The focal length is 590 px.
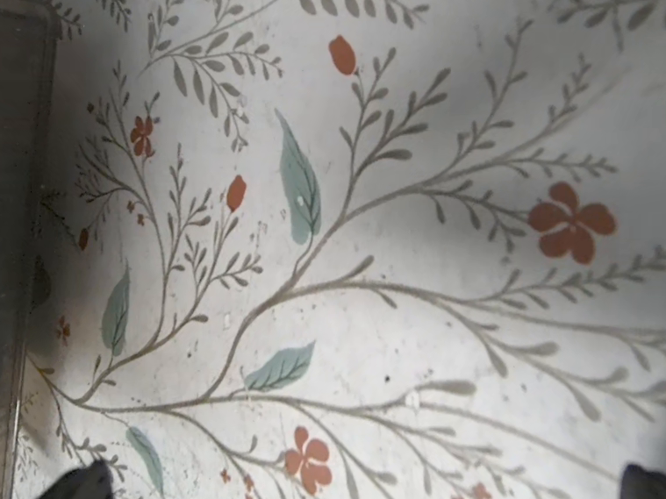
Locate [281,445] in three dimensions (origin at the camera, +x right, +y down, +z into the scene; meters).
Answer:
(-0.013, 0.048, 0.167)

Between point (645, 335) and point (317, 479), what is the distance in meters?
0.090

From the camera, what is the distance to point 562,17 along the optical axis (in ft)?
0.342

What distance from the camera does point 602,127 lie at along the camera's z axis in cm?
10.3

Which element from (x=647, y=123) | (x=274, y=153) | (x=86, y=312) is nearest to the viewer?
(x=647, y=123)

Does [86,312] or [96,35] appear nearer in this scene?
[96,35]

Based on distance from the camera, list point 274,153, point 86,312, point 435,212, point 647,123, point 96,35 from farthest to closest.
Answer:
point 86,312, point 96,35, point 274,153, point 435,212, point 647,123

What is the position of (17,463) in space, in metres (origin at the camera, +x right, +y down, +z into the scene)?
(-0.132, 0.082, 0.273)

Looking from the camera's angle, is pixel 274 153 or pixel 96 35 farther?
pixel 96 35

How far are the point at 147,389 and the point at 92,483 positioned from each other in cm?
11.3

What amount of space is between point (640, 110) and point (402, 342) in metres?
0.069

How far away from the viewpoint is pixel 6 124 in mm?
202

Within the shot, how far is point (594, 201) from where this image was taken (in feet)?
0.346

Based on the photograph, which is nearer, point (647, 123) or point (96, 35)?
point (647, 123)

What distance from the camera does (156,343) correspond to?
199 mm

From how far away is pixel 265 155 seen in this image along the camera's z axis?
0.159m

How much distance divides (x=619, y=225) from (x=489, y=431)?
0.159 ft

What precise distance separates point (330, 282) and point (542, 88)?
0.068m

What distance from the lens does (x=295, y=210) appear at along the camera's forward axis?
154 mm

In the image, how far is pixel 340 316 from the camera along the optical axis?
14.8cm

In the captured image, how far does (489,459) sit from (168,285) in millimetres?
110

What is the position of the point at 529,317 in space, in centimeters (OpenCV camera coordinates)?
(3.9, 1.2, 11.7)

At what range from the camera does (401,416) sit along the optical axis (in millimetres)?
140
